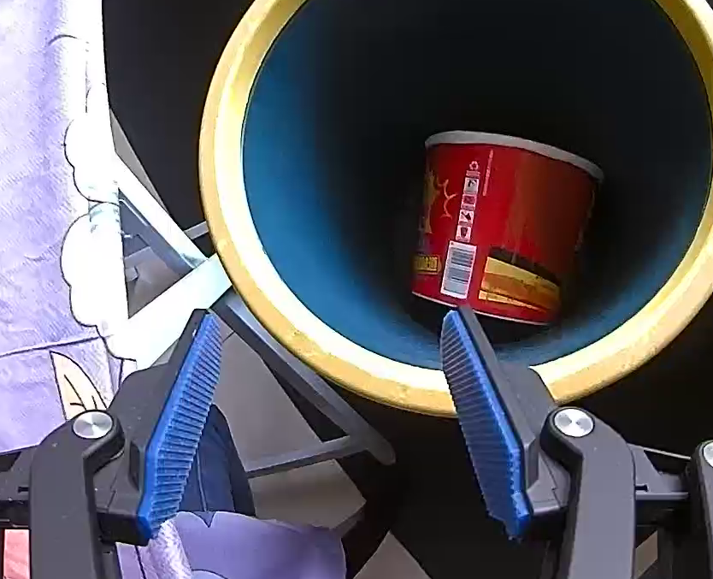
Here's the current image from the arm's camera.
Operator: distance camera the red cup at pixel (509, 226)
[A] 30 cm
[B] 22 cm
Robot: A
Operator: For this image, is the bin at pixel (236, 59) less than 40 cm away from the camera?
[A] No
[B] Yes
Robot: B
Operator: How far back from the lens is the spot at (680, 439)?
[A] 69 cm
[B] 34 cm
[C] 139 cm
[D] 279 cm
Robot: A
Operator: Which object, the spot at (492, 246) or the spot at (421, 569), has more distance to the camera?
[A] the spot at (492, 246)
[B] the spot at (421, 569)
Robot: B
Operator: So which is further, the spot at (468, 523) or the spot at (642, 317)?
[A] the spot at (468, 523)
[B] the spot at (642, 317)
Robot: A
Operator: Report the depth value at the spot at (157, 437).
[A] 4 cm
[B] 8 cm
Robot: B
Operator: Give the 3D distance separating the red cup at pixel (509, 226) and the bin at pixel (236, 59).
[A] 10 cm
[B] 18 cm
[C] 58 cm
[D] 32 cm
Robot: B
